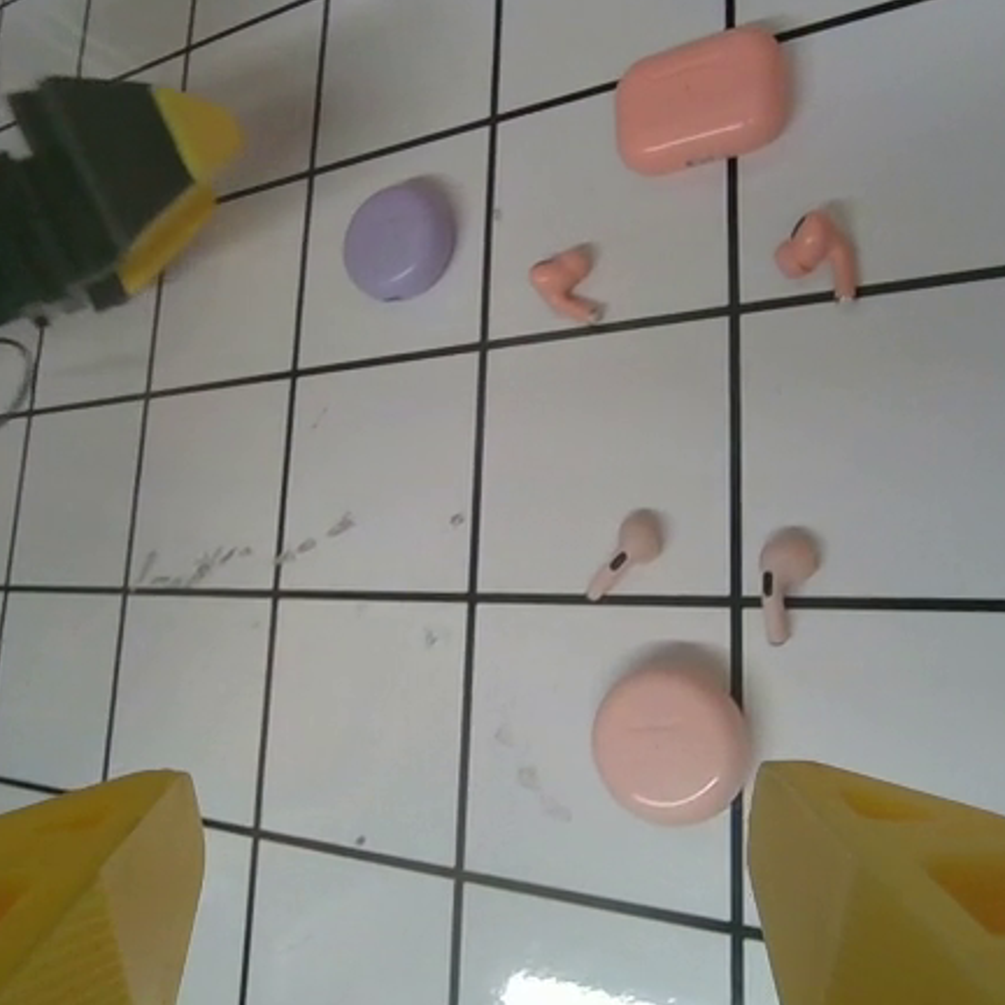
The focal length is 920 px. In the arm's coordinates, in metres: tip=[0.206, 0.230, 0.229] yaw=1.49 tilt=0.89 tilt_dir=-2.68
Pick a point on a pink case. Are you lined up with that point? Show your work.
Pink case: at (701, 98)
Where the gripper would land if lowered straight down: (863, 748)
Error right in the image ≈ -0.022 m
Error up in the image ≈ 0.216 m
Image right, in the arm's axes = (cos(yaw), sin(yaw)) = (cos(1.49), sin(1.49)) = (0.081, 0.997)
Image up, in the arm's axes = (-sin(yaw), cos(yaw)) = (-0.997, 0.081)
Move = error right × image right + error up × image up = -0.022 × (0.081, 0.997) + 0.216 × (-0.997, 0.081) = (-0.217, -0.004) m
Goal = tip + move = (0.206, 0.230) + (-0.217, -0.004) = (-0.011, 0.226) m
Length of the move = √((-0.217)² + (-0.004)²) = 0.217 m
Lined up (within 0.02 m)? 0.217 ≥ 0.02, so no
